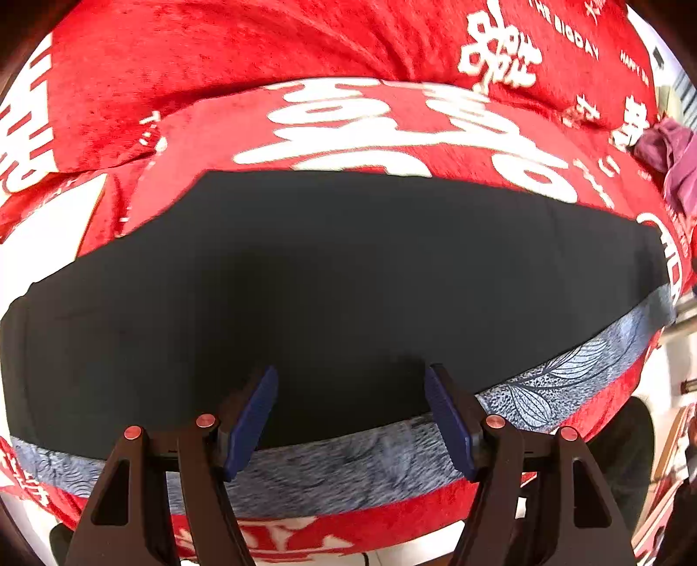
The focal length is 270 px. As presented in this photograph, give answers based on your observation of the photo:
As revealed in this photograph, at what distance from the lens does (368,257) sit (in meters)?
0.143

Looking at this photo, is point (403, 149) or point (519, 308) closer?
point (519, 308)

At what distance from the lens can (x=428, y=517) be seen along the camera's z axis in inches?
5.01

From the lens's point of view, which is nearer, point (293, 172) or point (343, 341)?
point (343, 341)

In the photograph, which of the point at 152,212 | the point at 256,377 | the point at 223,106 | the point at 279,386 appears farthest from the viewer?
the point at 223,106

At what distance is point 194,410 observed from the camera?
111mm

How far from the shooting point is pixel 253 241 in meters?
0.141

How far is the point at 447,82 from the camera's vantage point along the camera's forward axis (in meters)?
0.323

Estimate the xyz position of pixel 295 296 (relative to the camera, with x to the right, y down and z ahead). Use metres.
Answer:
(-0.028, 0.000, 0.133)

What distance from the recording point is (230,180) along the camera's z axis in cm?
15.3

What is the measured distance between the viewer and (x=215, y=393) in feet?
0.377

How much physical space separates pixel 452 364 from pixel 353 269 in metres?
0.071

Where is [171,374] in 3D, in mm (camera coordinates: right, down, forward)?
(-95, 41, 116)

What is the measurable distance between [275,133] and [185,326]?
20.6 cm

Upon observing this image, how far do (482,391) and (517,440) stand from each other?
65 mm

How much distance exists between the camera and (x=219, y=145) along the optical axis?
0.222 metres

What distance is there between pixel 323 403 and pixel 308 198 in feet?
0.374

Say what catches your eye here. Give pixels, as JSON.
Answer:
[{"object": "grey-blue leaf-patterned band", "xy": [557, 383]}]
